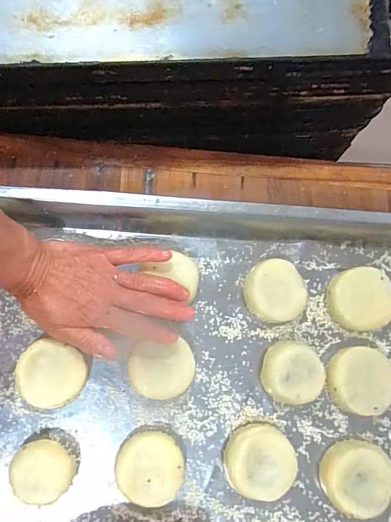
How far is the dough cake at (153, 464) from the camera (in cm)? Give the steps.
Opposite edges: (149, 429), (149, 508)
True size ≈ 6.9 cm
Size in the image = 508 - 429 = 79 px
Focal length ≈ 410 px
Depth = focal length · true size / size in the image = 410 · 6.9 / 79 = 35.8 cm
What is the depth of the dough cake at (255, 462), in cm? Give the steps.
Opposite edges: (261, 422), (261, 502)
True size ≈ 7.0 cm
Size in the image = 502 - 422 = 80 px
Depth = focal length · true size / size in the image = 410 · 7.0 / 80 = 35.9 cm
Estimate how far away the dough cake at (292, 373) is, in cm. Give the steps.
Opposite edges: (259, 375), (325, 375)
True size ≈ 6.0 cm
Size in the image = 325 - 259 = 66 px
Depth = focal length · true size / size in the image = 410 · 6.0 / 66 = 37.3 cm
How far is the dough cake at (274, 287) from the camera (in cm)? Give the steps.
Opposite edges: (274, 258), (274, 324)
True size ≈ 6.3 cm
Size in the image = 324 - 258 = 66 px
Depth = focal length · true size / size in the image = 410 · 6.3 / 66 = 39.1 cm
